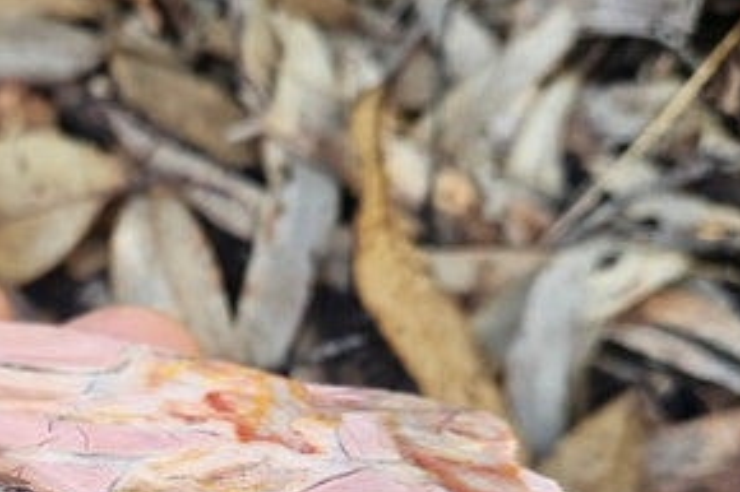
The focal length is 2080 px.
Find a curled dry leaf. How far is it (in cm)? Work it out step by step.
Pixel: (409, 284)
Opposite edges: (355, 105), (458, 404)
Apparent size = √((458 − 355)² + (404 − 105)²) = 316 px
Real size ≈ 7.0 cm
Depth = focal length × real size ÷ apparent size = 2080 × 7.0 ÷ 316 = 46.1 cm
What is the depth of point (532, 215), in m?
0.481
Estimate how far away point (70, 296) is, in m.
0.507
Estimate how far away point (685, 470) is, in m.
0.436
